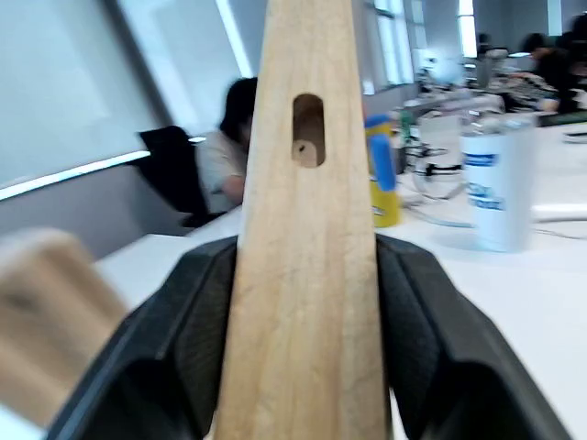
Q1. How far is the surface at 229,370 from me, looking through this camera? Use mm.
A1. Roughly 69 mm

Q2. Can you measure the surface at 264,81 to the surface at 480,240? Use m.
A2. Roughly 0.435 m

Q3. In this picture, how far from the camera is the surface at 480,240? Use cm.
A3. Roughly 42.0 cm

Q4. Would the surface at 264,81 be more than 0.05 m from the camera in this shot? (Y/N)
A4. Y

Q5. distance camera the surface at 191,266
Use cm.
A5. Roughly 6.8 cm

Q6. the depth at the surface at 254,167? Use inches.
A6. Roughly 3.5 in

